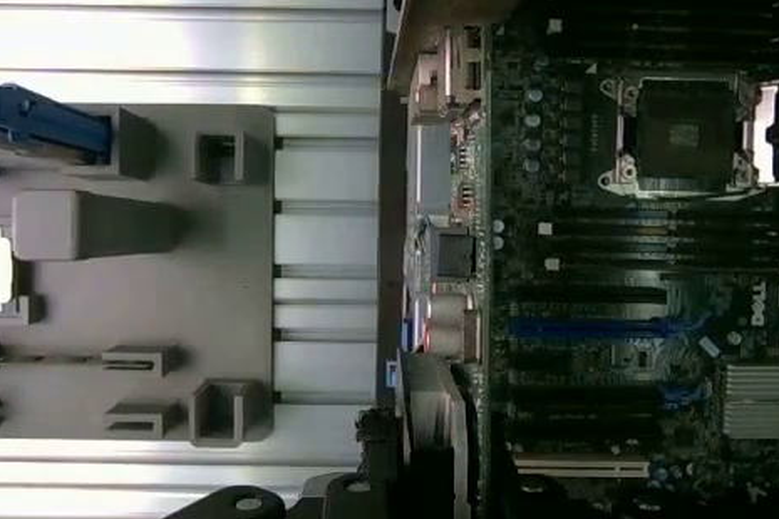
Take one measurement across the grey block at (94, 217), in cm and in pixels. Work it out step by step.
Real size ≈ 2.6 cm
Opposite edges: (94, 195), (94, 256)
Size in pixels = 256 − 195 = 61 px
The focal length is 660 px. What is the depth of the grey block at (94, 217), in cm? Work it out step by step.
Depth = focal length × real size ÷ size in pixels = 660 × 2.6 ÷ 61 = 28.1 cm
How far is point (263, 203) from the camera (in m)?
0.41
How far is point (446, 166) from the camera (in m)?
0.24
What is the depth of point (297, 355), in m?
0.41
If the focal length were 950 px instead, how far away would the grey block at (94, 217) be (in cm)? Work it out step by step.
Depth = focal length × real size ÷ size in pixels = 950 × 2.6 ÷ 61 = 40.5 cm
